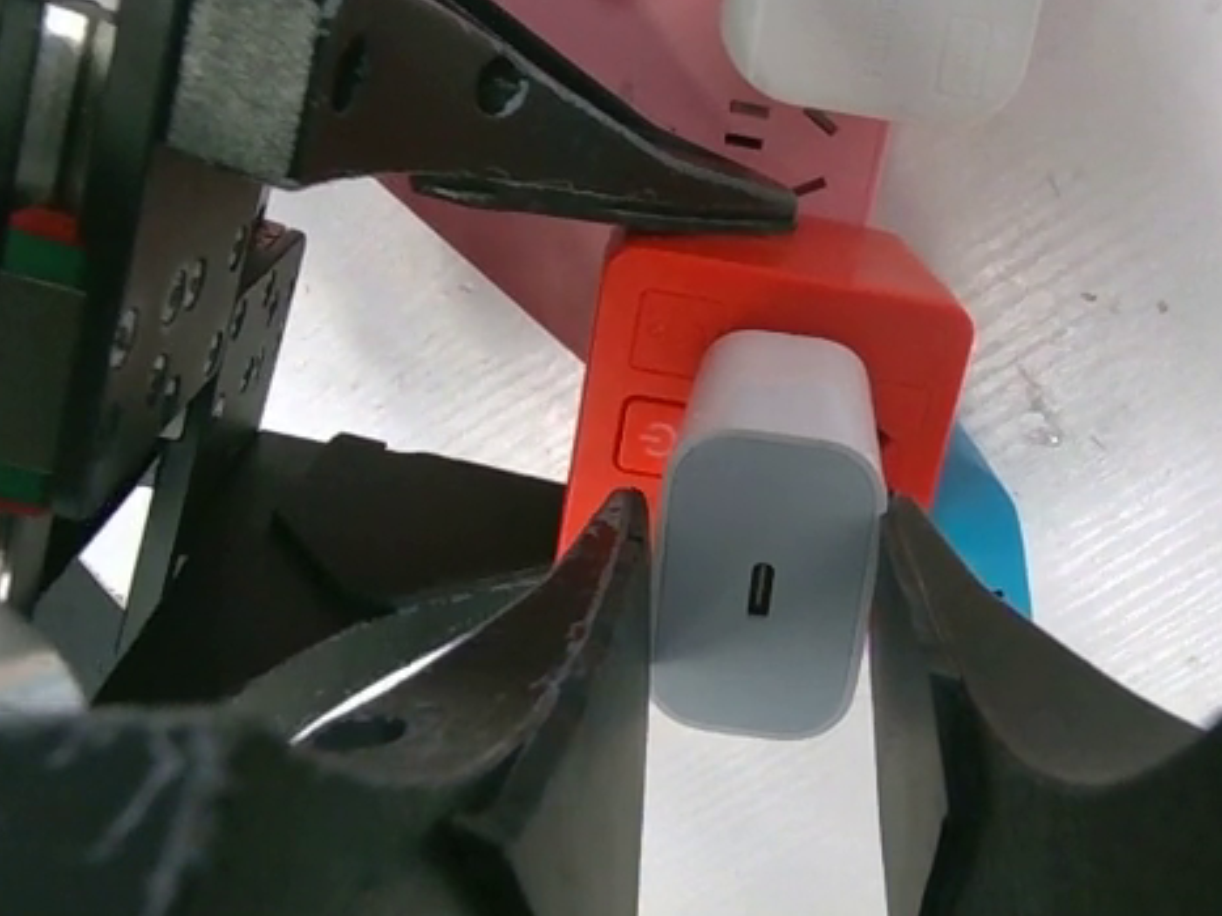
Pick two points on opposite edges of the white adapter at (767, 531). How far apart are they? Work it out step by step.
Physical span ≈ 6.0 cm
Endpoints: (738, 734), (797, 335)
Span in the image = √((797 - 738)² + (734 - 335)²) = 403 px
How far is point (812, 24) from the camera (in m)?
0.21
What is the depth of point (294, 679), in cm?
16.0
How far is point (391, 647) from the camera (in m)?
0.17
